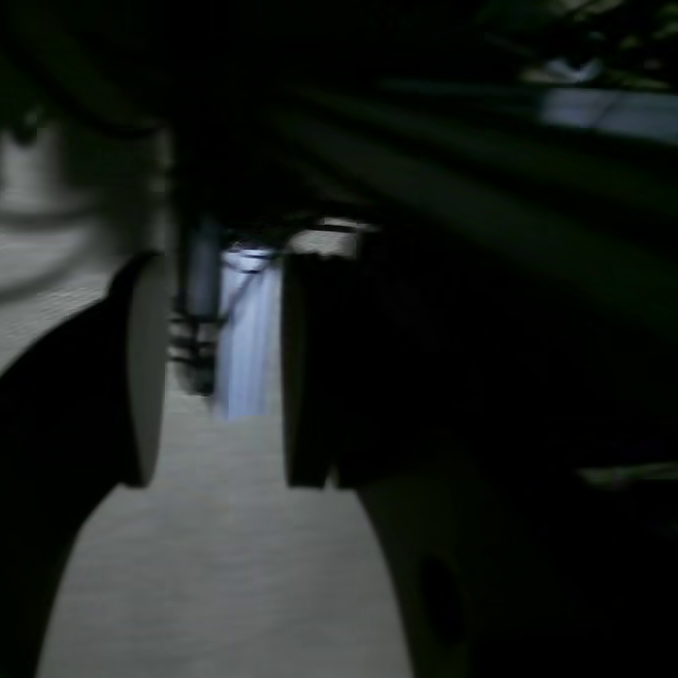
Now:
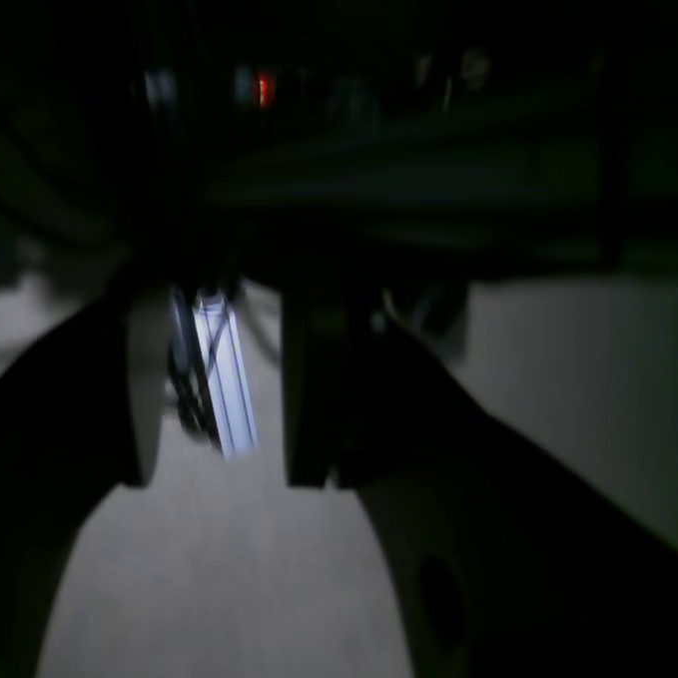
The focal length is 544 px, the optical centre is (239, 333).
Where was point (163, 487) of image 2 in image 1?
hidden
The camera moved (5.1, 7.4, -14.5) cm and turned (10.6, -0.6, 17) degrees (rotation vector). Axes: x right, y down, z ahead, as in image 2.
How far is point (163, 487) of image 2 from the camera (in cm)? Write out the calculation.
In image 1: hidden, so can't triangulate
Depth by eye ≈ 81.9 cm
